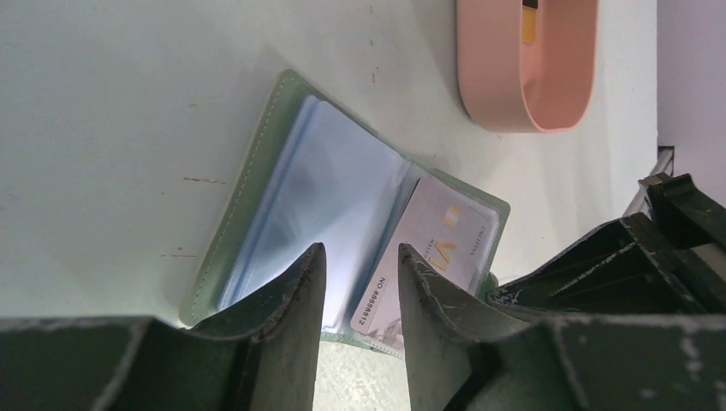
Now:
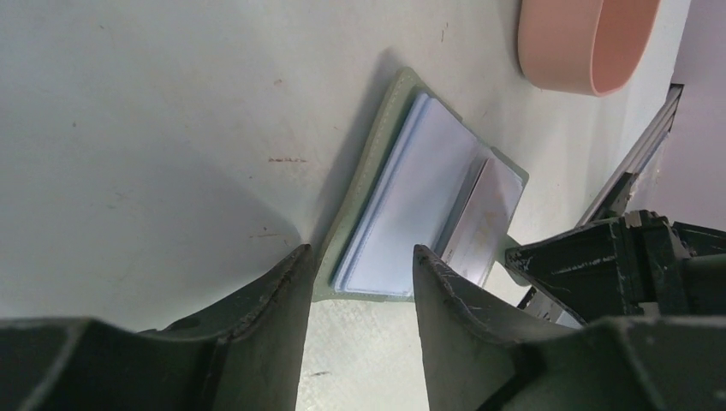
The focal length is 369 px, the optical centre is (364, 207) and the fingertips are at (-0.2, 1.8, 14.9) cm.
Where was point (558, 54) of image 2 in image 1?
[493, 93]
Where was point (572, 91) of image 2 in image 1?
[517, 129]
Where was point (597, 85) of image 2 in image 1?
[539, 121]
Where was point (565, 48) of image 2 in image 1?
[498, 87]
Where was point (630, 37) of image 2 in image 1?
[575, 84]
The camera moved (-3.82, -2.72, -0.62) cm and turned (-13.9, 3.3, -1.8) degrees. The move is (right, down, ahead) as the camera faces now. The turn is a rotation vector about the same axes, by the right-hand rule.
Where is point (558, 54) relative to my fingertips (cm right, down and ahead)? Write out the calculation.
In image 1: (493, 93)
Lens distortion: small
Without the rotation = (493, 93) rotated by (13.9, -3.3, 1.8) degrees = (488, -7)
Disparity in x = 488 - 558 = -70 px
Pixels from centre = 488 - 364 = 124 px
Depth = (focal length × move right - pixels from centre × move ahead) / disparity = (369 × (-3.82) - 124 × (-0.62)) / (-70) = (-1409.58 - (-76.88)) / (-70) = -1332.7 / (-70) = 19.0 cm
Right of the camera ≈ 10.1 cm
Down from the camera ≈ -8.0 cm
From the fingertips = (right, down, depth) - fingertips = (10.1, -8.0, 19.0) - (-0.2, 1.8, 14.9) = (10.3, -9.8, 4.1) cm
Between the fingers? no
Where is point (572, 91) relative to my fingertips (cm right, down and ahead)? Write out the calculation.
In image 1: (517, 129)
Lens distortion: small
Without the rotation = (517, 129) rotated by (13.9, -3.3, 1.8) degrees = (508, 37)
Disparity in x = 508 - 572 = -64 px
Pixels from centre = 508 - 364 = 144 px
Depth = (focal length × move right - pixels from centre × move ahead) / disparity = (369 × (-3.82) - 144 × (-0.62)) / (-64) = (-1409.58 - (-89.28)) / (-64) = -1320.3 / (-64) = 20.6 cm
Right of the camera = (x - centre x) × depth / focal length = (572 - 364) × 20.6 / 369 = 11.6 cm
Down from the camera = (y - centre y) × depth / focal length = (91 - 207) × 20.6 / 369 = -6.5 cm
From the fingertips = (right, down, depth) - fingertips = (11.6, -6.5, 20.6) - (-0.2, 1.8, 14.9) = (11.8, -8.3, 5.7) cm
Between the fingers? no
